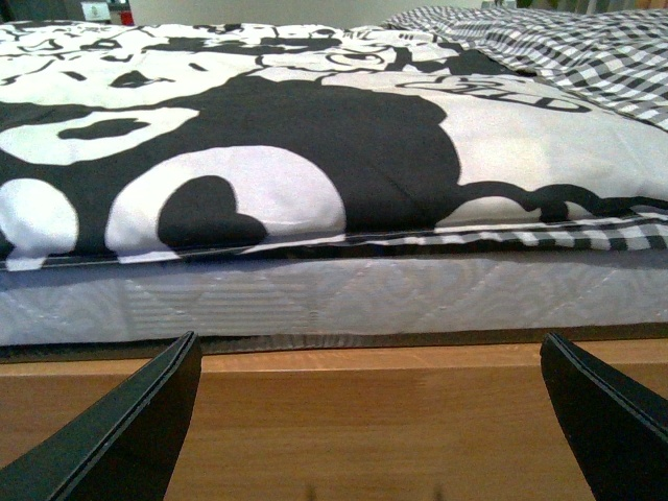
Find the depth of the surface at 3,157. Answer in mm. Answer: 225
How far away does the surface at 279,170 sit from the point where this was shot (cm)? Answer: 21.8
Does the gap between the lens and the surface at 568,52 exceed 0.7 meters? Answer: No.
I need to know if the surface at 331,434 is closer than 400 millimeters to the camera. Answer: Yes.
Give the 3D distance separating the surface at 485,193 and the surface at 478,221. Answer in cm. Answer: 1.5
